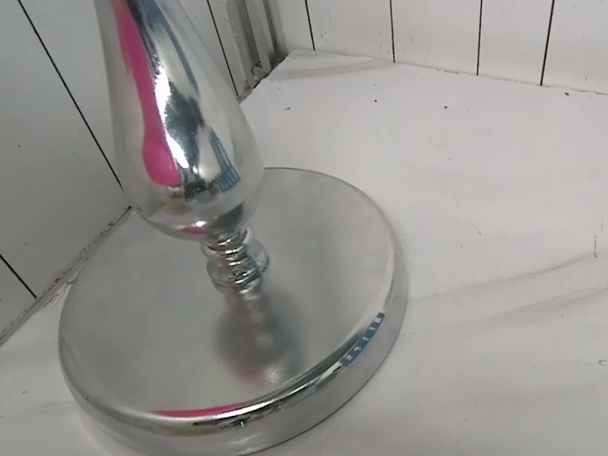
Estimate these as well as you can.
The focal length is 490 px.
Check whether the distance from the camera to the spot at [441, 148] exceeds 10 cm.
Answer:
yep
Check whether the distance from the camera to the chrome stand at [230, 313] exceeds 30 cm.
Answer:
nope
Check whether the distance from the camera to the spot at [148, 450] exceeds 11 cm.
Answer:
yep
